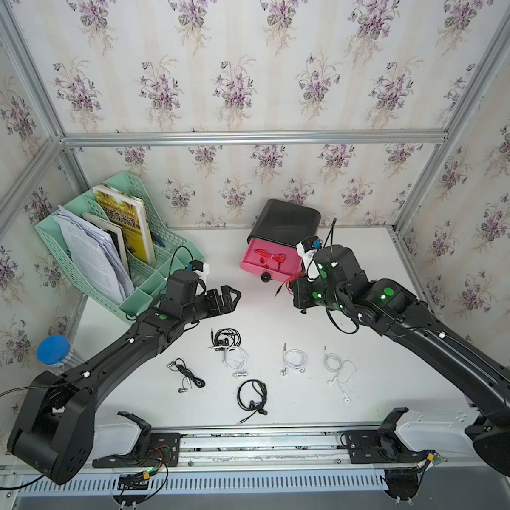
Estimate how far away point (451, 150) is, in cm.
97.8
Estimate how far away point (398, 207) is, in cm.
120.6
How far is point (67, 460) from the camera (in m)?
0.405
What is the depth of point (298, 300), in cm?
63.8
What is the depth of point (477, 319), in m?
0.894
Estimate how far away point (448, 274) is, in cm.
104.6
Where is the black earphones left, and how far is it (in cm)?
(179, 364), 87.9 cm
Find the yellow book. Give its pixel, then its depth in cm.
(128, 211), 93.3 cm
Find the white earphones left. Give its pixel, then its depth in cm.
(235, 358), 89.7 cm
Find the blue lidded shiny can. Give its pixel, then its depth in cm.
(50, 350), 71.0 cm
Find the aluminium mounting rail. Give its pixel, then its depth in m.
(233, 446), 0.763 m
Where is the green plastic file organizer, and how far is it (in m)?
(171, 259), 1.027 m
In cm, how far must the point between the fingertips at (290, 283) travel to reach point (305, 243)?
13.6
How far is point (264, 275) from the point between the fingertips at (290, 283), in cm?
17.3
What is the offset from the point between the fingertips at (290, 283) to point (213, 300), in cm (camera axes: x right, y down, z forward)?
-18.5, 3.9, -0.4
